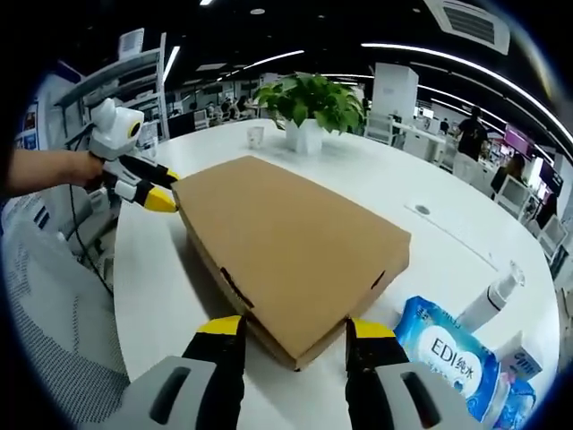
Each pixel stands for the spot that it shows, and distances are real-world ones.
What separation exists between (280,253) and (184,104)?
21.714 feet

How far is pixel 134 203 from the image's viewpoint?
0.38 m

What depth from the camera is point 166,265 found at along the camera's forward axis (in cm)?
23.5

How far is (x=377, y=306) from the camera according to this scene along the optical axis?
7.88 inches

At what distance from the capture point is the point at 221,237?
14.3 cm

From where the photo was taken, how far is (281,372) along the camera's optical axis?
5.65 inches

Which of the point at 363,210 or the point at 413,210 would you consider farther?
the point at 413,210

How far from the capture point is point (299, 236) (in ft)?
0.48

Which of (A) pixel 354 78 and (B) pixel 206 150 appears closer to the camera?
(B) pixel 206 150

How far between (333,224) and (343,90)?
57.0 cm

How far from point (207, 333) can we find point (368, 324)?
87 mm

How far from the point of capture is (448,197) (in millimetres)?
450

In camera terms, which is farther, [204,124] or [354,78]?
[354,78]

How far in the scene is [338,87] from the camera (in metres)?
0.48

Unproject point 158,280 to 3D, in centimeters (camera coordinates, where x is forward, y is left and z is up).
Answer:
(21.2, 19.6, -7.3)

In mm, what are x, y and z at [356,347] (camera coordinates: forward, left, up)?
(73, -29, -55)

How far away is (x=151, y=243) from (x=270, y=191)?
0.25 meters
